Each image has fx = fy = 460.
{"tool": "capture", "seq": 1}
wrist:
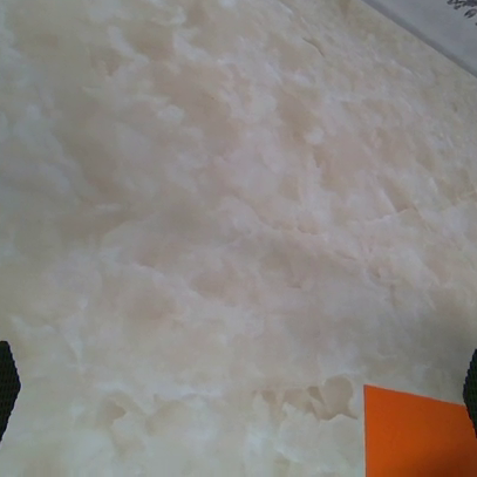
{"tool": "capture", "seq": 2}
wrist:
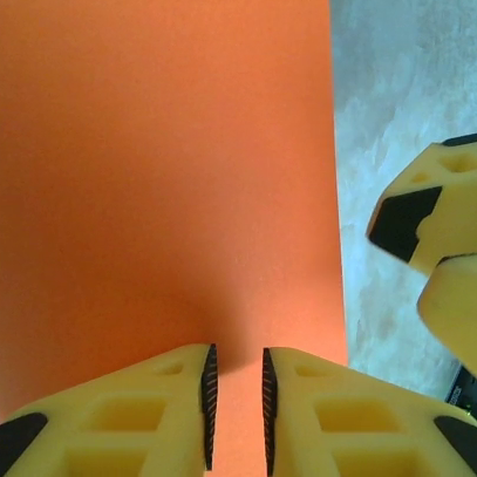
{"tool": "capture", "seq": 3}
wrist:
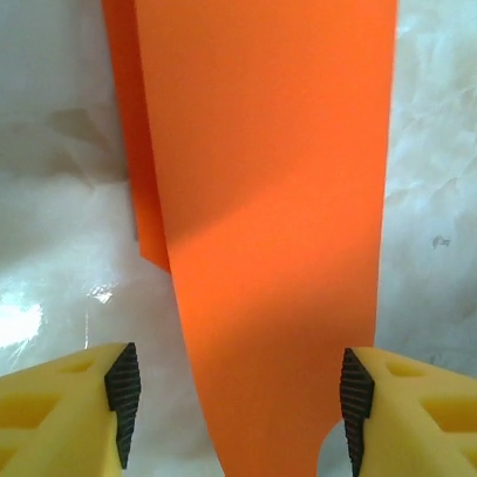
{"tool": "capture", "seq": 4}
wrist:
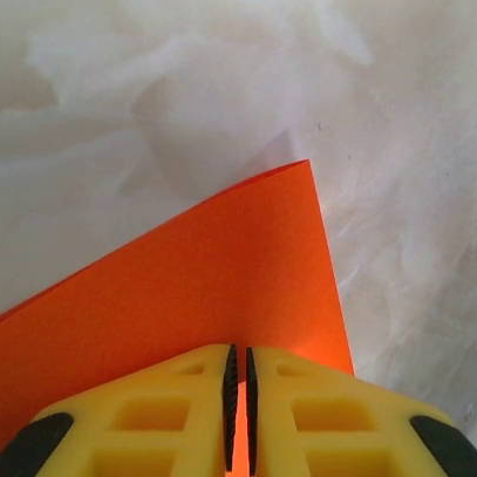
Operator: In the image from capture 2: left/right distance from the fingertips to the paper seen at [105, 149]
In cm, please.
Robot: left by 2.3 cm
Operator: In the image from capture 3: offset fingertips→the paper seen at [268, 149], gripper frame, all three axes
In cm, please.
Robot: right by 0.8 cm / up by 2.6 cm / forward by 5.9 cm
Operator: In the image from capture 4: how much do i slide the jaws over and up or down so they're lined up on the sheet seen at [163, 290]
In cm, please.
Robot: left by 1.4 cm / up by 2.2 cm
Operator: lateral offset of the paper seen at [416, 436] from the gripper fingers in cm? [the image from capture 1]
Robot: right by 12.9 cm
